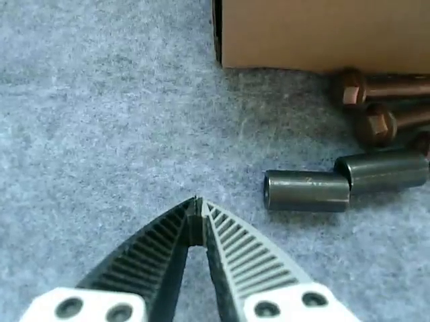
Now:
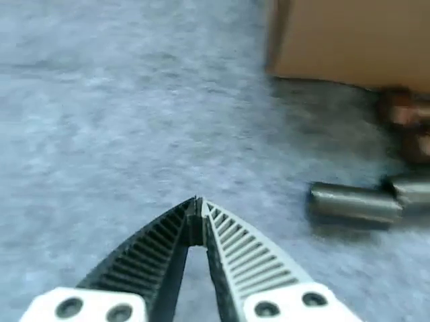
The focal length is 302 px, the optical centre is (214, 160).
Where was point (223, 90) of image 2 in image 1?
[177, 88]
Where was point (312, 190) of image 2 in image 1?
[269, 179]
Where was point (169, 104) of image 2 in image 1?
[124, 107]
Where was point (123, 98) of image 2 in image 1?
[77, 105]
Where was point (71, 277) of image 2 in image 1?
[37, 289]
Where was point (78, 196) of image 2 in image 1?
[38, 208]
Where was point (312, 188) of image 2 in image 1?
[268, 177]
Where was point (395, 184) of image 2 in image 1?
[349, 165]
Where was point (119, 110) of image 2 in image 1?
[75, 117]
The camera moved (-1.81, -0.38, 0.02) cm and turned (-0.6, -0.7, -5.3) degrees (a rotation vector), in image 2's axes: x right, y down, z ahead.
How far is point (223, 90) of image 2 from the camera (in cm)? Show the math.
Match in image 1: (177, 88)
Lens distortion: small
With the camera's turn undone = (177, 88) rotated by (0.6, 0.7, 5.3) degrees = (188, 82)
Shift in x = 188 − 223 = -35 px
Pixels from centre = 188 − 214 = -26 px
Depth = (focal length × move right − pixels from centre × move ahead) / shift = (302 × (-1.81) − (-26) × 0.02) / (-35) = (-546.62 − (-0.52)) / (-35) = -546.1 / (-35) = 15.6 cm
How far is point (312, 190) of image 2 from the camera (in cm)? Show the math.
Match in image 1: (269, 179)
Lens distortion: small
With the camera's turn undone = (269, 179) rotated by (0.6, 0.7, 5.3) degrees = (271, 181)
Shift in x = 271 − 312 = -41 px
Pixels from centre = 271 − 214 = 57 px
Depth = (focal length × move right − pixels from centre × move ahead) / shift = (302 × (-1.81) − 57 × 0.02) / (-41) = (-546.62 − 1.14) / (-41) = -547.76 / (-41) = 13.4 cm
